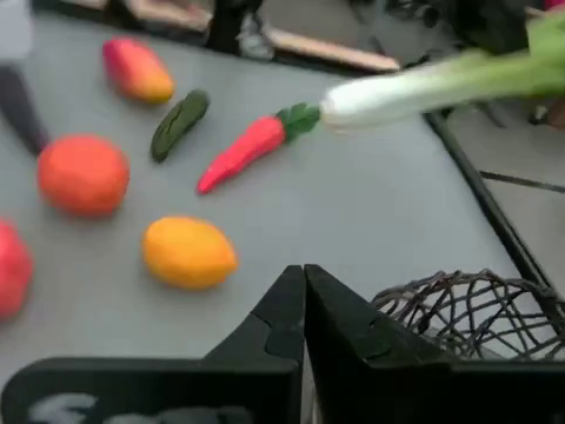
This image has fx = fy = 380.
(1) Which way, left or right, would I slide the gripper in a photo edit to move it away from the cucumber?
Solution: Right
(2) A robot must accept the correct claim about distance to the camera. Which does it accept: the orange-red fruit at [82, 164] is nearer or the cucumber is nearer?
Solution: The orange-red fruit is nearer
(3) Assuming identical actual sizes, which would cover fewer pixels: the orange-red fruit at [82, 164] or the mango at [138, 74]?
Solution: The mango
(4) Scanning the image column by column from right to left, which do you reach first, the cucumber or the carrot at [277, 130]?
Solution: The carrot
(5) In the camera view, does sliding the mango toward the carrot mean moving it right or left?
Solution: Right
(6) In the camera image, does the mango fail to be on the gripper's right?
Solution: Yes
